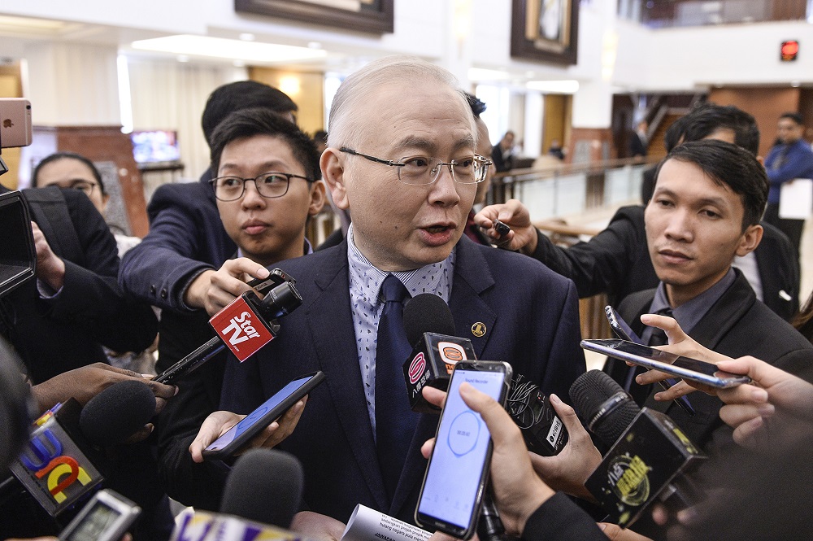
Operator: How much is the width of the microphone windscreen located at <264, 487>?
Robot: about 0.059 m
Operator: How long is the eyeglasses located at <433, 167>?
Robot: about 0.154 m
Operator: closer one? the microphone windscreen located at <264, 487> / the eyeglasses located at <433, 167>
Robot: the microphone windscreen
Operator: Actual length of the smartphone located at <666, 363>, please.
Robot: about 0.142 m
